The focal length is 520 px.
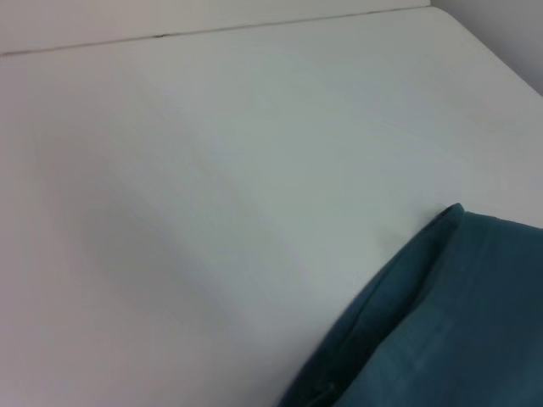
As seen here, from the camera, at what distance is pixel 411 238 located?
14.44 inches

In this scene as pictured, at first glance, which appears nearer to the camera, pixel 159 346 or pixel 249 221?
pixel 159 346

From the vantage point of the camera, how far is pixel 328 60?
481mm

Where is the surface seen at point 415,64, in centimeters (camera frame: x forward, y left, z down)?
(55.8, -16.0, -15.4)

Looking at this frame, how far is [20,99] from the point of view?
295 mm

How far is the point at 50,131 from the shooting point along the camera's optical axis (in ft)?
0.950

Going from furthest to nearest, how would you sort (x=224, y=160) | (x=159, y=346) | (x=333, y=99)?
(x=333, y=99)
(x=224, y=160)
(x=159, y=346)

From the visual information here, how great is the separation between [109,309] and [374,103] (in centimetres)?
31.8

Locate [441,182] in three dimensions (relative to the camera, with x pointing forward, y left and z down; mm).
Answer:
(431, -145, -20)

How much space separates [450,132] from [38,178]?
0.372 meters

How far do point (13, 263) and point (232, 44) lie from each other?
265 mm

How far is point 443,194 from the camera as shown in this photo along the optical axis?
42.1 centimetres

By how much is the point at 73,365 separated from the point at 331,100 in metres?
0.303

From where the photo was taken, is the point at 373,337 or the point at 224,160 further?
the point at 224,160

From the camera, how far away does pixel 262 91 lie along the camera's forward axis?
0.404 meters

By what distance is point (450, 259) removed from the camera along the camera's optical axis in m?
0.336

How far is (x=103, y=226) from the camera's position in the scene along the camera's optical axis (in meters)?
0.265

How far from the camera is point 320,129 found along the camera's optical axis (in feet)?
1.328

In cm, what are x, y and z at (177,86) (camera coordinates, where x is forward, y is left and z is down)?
(36.2, 6.2, -8.4)

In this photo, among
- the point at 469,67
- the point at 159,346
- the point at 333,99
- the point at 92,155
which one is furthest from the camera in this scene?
the point at 469,67

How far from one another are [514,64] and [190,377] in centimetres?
65.3

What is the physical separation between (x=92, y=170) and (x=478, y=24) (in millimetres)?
625

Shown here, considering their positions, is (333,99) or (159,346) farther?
(333,99)
